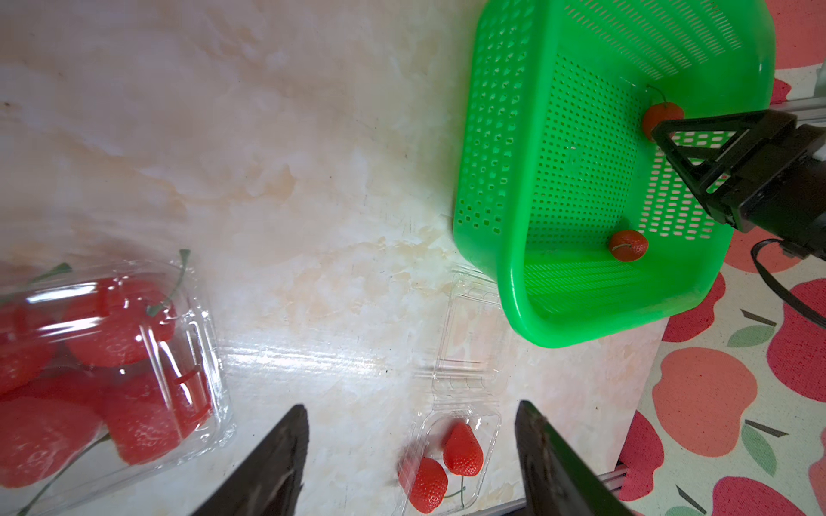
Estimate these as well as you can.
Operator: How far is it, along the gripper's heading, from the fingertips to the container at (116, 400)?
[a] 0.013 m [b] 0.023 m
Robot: b
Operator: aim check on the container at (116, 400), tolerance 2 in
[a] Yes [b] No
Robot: b
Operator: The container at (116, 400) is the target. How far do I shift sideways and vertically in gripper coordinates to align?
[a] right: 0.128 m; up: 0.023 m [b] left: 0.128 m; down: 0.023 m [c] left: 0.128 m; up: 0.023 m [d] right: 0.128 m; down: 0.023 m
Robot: b
